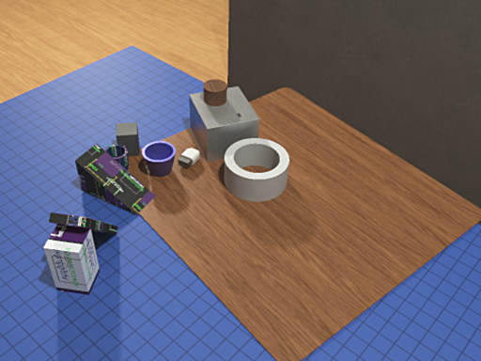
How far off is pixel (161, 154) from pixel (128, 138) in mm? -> 62
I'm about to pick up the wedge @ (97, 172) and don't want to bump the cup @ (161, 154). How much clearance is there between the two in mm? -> 33
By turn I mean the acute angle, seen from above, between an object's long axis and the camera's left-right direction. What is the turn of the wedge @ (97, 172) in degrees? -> 29
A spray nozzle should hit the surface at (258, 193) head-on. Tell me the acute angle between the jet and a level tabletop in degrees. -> 0
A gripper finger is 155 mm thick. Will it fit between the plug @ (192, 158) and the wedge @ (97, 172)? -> no
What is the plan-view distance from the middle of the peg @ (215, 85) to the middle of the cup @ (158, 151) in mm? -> 142
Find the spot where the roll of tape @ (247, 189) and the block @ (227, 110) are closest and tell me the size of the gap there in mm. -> 17
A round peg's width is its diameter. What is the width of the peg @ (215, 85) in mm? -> 42
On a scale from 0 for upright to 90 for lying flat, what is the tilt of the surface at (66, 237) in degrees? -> 90
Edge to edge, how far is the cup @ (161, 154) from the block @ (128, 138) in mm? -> 27
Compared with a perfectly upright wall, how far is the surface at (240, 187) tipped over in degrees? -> 0
